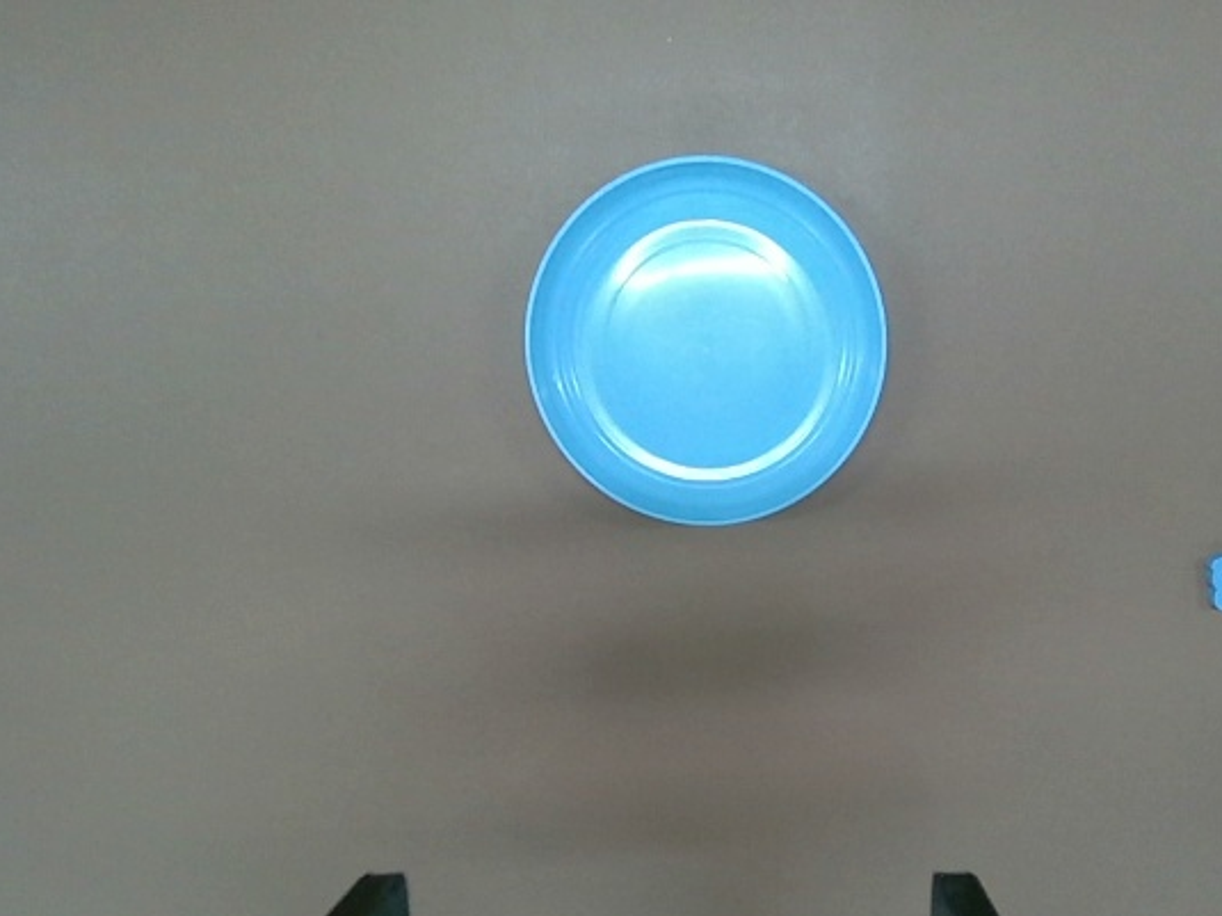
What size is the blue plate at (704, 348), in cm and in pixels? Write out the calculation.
Physical size: about 19.7 cm
Opposite edges: (705, 158), (705, 524)
Apparent size = 524 - 158 = 366 px
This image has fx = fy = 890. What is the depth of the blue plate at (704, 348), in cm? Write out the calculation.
Distance from the camera = focal length * physical size / apparent size = 890 * 19.7 / 366 = 47.9 cm
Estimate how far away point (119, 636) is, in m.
0.545
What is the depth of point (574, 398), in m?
0.499
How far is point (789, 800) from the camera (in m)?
0.586
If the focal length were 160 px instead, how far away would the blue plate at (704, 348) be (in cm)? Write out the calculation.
Distance from the camera = focal length * physical size / apparent size = 160 * 19.7 / 366 = 8.6 cm
